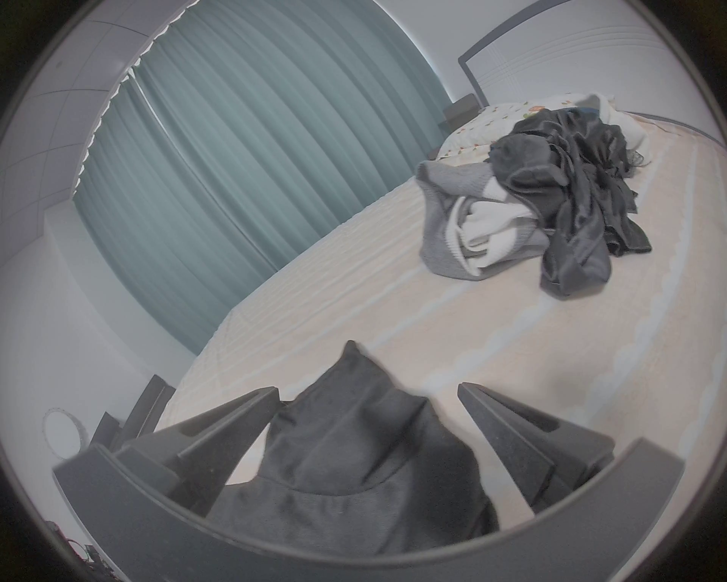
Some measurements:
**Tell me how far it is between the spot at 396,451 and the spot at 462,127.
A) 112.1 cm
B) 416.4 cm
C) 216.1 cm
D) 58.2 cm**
A

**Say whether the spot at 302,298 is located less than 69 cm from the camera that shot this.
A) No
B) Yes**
B

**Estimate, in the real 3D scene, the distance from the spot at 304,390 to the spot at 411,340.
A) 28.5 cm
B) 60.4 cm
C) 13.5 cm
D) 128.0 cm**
C

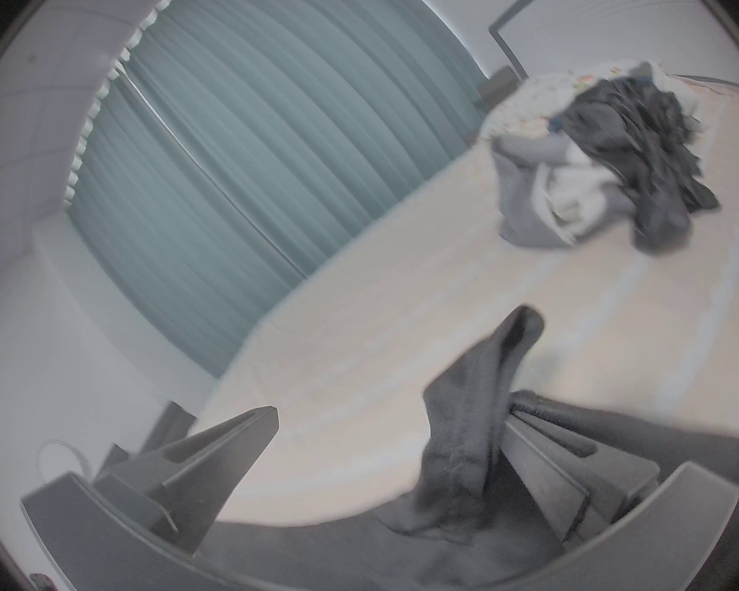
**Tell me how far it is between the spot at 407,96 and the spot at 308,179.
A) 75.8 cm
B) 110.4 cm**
A

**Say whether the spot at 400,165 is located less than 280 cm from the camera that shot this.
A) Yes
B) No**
A

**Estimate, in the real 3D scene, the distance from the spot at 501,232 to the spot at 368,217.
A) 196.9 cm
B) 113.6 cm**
B

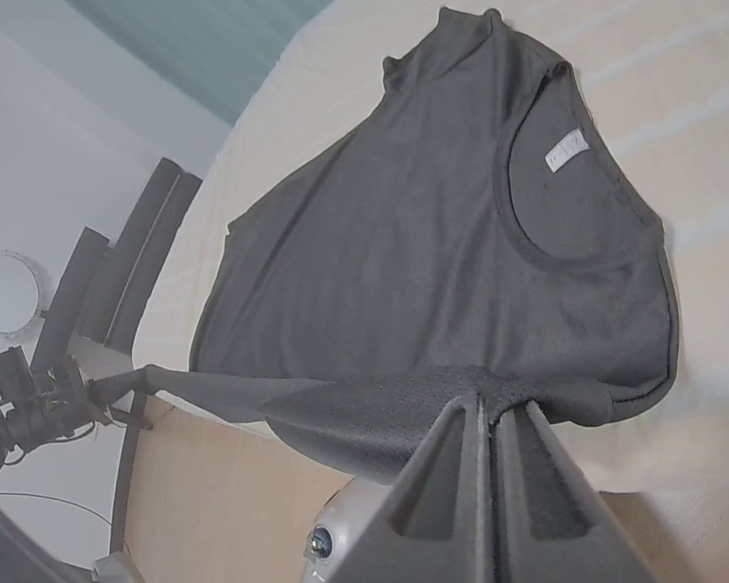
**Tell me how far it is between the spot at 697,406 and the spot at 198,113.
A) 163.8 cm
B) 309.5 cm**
B

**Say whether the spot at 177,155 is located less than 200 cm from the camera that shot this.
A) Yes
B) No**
B

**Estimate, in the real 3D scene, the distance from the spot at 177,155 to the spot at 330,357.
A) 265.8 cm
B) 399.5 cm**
A

